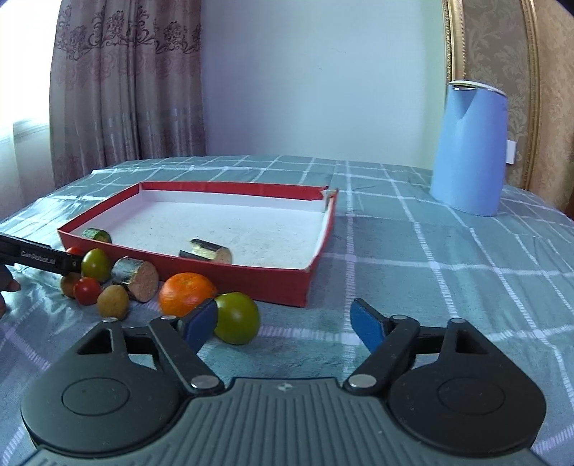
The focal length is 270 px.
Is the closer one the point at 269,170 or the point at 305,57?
the point at 269,170

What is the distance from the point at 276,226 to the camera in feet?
1.058

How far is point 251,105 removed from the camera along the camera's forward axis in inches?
47.90

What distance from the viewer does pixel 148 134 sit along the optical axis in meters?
1.053

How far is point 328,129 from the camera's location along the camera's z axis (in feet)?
3.658

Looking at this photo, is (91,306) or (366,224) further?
(366,224)

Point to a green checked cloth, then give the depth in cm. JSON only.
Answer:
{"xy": [448, 251], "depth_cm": 27.2}

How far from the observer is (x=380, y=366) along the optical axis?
62 mm

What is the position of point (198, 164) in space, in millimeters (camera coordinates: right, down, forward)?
(-227, -196, 653)

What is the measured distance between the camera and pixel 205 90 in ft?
4.197

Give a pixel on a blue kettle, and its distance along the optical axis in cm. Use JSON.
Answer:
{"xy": [468, 148], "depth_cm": 35.4}

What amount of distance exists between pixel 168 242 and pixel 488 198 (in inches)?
19.68

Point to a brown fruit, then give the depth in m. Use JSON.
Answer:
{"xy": [113, 300], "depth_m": 0.167}

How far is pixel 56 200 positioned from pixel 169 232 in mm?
429

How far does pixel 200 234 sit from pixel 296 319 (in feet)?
0.561

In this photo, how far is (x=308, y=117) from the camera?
1.126 metres

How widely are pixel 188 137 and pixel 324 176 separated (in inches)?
44.01

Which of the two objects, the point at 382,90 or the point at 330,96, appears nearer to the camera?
the point at 382,90

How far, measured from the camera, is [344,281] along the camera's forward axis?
0.759 ft

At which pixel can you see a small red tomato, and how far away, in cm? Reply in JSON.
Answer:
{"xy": [87, 290], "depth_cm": 18.6}

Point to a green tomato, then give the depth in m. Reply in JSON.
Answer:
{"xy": [94, 264], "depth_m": 0.209}

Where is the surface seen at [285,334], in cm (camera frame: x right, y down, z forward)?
(0.0, 6.5, 17.7)

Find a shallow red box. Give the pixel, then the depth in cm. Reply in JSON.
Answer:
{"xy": [230, 280], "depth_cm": 19.9}
